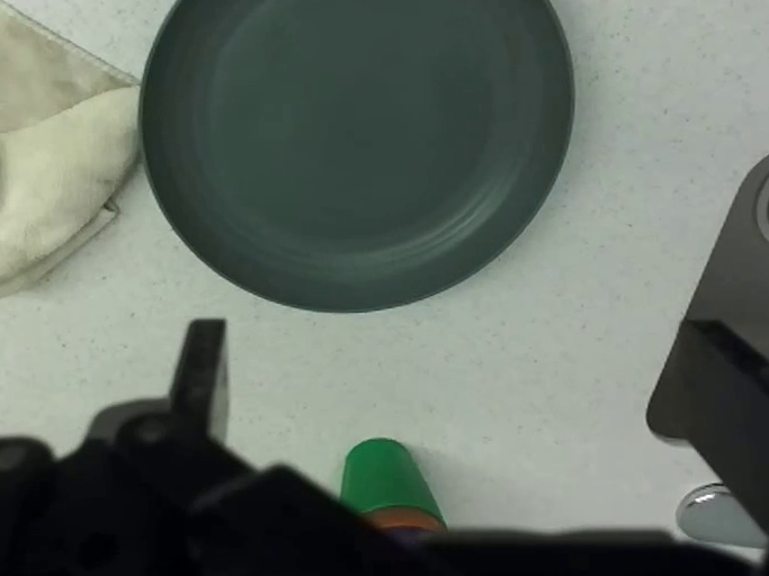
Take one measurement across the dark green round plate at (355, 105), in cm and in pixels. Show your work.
Actual span ≈ 25.5 cm
Edge pixels: (140, 107), (572, 107)
Span in the image = 572 - 140 = 432 px
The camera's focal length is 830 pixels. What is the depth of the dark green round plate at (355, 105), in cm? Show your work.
Distance = focal length × actual span / span in the image = 830 × 25.5 / 432 = 49.0 cm
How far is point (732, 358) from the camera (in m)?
0.137
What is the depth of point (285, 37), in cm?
47.8
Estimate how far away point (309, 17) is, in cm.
47.3
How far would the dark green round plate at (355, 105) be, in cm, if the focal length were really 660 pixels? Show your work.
Distance = focal length × actual span / span in the image = 660 × 25.5 / 432 = 39.0 cm
